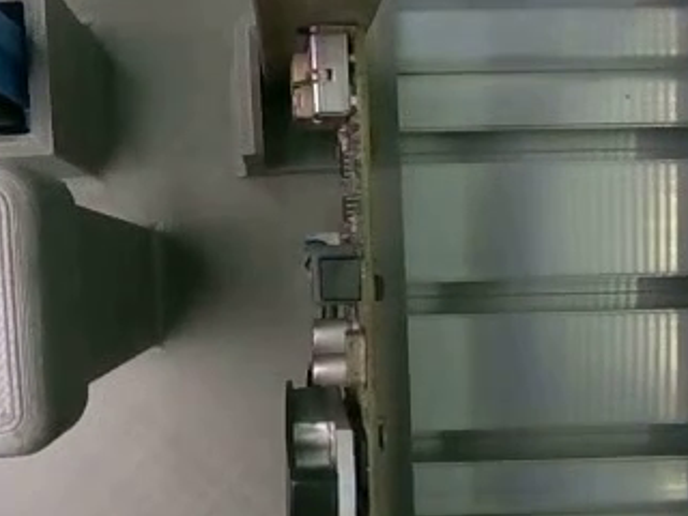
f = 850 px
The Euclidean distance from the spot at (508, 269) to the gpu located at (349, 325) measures 9 cm.
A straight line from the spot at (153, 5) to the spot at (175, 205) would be 5 cm long.
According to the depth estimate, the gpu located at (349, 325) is 15 cm from the camera.
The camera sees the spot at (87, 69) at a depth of 20 cm.
